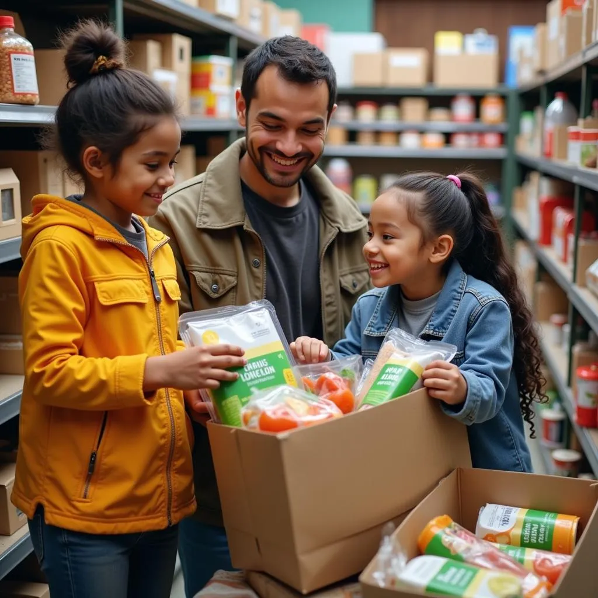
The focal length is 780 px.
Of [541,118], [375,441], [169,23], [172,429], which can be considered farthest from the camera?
[541,118]

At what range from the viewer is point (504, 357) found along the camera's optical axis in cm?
150

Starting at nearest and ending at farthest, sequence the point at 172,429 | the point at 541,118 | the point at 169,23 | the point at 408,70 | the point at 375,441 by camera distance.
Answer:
the point at 375,441
the point at 172,429
the point at 169,23
the point at 541,118
the point at 408,70

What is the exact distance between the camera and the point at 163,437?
148 cm

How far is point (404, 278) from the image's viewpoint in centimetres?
162

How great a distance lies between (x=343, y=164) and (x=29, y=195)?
190 inches

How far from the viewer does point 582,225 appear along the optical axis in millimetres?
3346

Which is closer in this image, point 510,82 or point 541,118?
point 541,118

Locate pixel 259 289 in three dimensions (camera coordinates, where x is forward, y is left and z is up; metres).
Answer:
(2.01, 0.10, 0.02)

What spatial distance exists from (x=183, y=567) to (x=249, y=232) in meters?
0.95

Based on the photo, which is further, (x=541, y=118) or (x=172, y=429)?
(x=541, y=118)

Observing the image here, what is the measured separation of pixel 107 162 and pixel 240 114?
2.24ft

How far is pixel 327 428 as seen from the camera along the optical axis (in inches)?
45.0

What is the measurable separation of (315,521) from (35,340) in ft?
1.84

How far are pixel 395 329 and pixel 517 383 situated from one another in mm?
382

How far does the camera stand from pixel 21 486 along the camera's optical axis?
58.5 inches

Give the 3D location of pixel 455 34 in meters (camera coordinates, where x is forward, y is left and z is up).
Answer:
(6.79, -1.36, 2.30)

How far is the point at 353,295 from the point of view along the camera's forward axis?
2.19 m

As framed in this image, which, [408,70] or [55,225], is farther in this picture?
[408,70]

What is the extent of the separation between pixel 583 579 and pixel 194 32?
3.51 meters

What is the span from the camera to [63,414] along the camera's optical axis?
1.42 metres

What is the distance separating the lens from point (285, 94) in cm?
182

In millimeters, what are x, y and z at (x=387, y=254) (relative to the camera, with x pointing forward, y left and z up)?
(1597, -181, 91)
